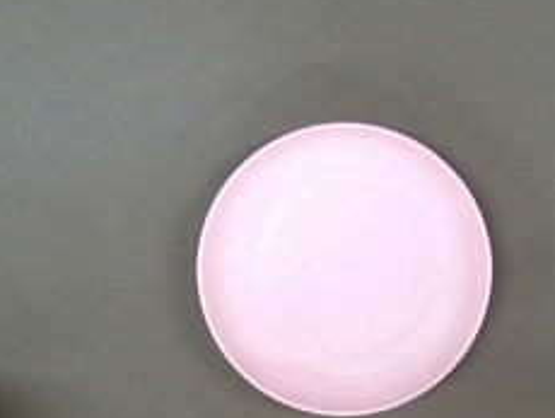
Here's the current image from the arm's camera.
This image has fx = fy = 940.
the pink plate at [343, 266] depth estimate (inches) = 25
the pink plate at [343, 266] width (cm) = 20
